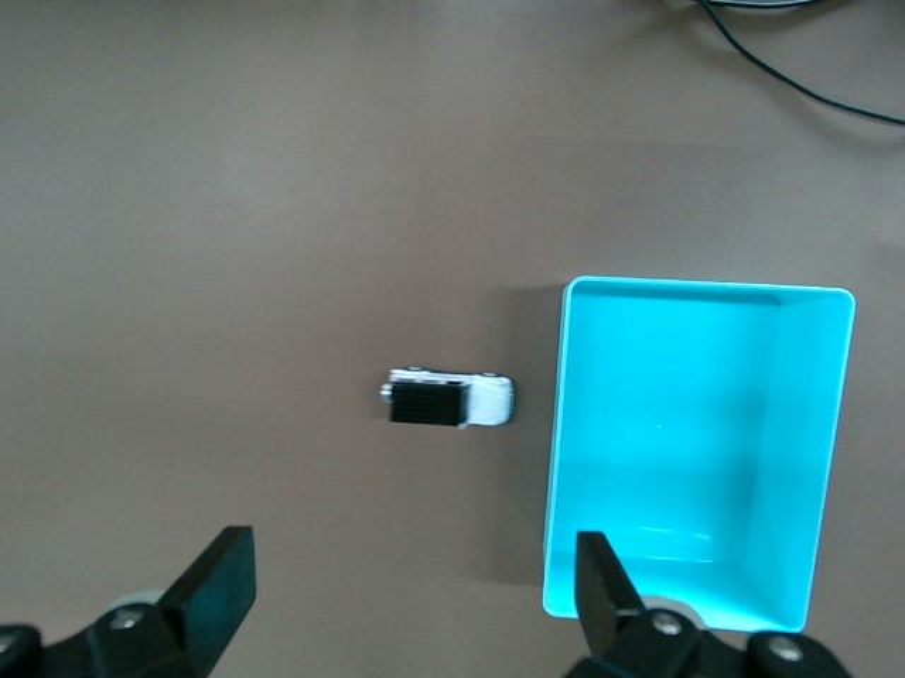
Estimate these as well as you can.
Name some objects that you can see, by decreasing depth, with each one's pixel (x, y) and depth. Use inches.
1. blue plastic bin: [696, 423], 22.9 in
2. white toy car: [413, 394], 21.5 in

